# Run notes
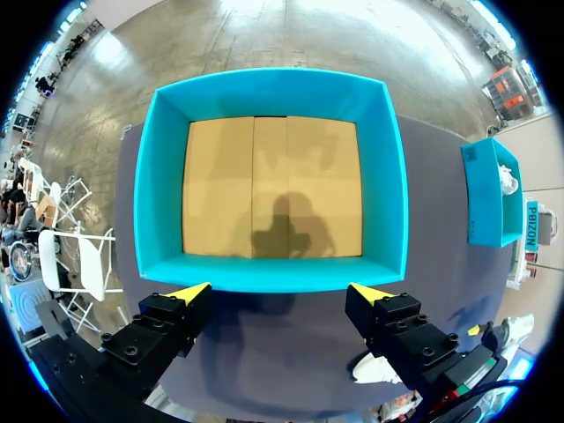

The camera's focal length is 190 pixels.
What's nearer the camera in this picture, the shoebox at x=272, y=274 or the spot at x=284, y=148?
The closer one is the shoebox at x=272, y=274.

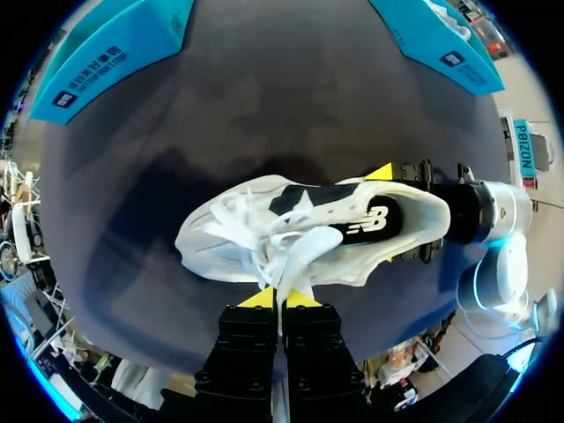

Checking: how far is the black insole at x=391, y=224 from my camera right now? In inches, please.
Looks like 8.0 inches.

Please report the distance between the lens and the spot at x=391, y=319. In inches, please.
11.1 inches from the camera.

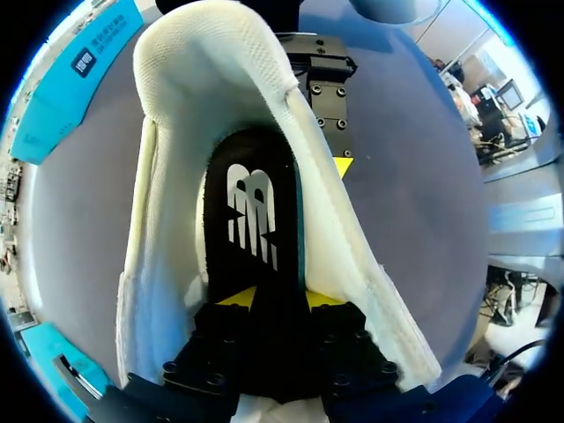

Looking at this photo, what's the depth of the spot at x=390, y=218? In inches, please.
It's roughly 5.6 inches from the lens.

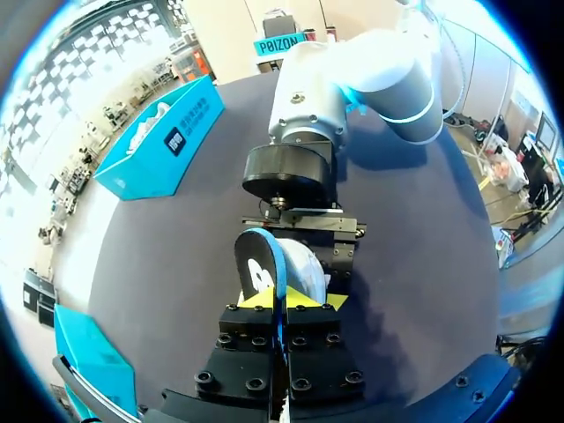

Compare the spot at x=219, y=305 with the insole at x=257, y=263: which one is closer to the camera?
The insole at x=257, y=263 is nearer.

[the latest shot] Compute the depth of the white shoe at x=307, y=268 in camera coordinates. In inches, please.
Its depth is about 5.0 inches.

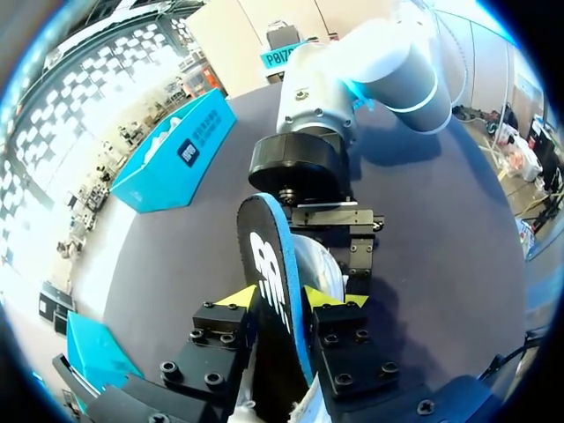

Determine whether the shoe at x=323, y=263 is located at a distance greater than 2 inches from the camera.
Yes

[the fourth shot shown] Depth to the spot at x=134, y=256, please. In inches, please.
The spot at x=134, y=256 sits about 12.5 inches away.

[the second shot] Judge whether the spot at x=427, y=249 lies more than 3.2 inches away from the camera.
Yes

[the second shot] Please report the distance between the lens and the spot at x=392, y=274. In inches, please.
Somewhere near 10.3 inches.

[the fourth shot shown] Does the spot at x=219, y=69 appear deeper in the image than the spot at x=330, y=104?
Yes

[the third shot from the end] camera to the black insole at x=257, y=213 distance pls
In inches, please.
It's roughly 4.0 inches from the lens.

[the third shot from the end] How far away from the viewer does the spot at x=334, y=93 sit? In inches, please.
Looks like 3.3 inches.

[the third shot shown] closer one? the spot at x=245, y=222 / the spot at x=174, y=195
That would be the spot at x=174, y=195.

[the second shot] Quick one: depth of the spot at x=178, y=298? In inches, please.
I'd say 9.5 inches.

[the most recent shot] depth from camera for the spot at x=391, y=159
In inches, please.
The camera is 10.2 inches from the spot at x=391, y=159.

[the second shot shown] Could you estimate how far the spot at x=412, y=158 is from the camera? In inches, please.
Somewhere near 9.2 inches.

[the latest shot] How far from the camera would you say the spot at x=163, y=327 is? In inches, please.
That's 9.4 inches.

